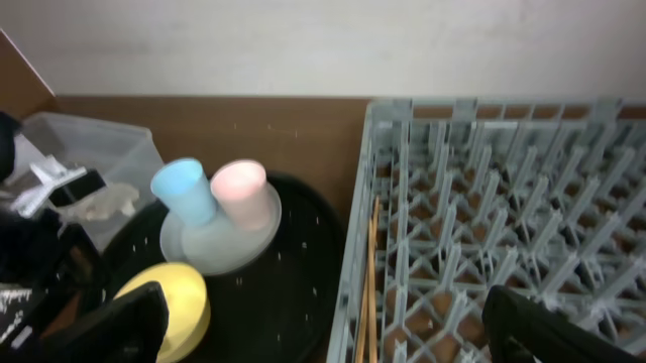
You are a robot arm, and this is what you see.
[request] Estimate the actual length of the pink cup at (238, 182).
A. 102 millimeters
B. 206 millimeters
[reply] A
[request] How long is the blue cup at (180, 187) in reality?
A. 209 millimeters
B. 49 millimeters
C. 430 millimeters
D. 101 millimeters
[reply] D
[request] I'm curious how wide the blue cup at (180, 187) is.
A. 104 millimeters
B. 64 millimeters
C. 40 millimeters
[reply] B
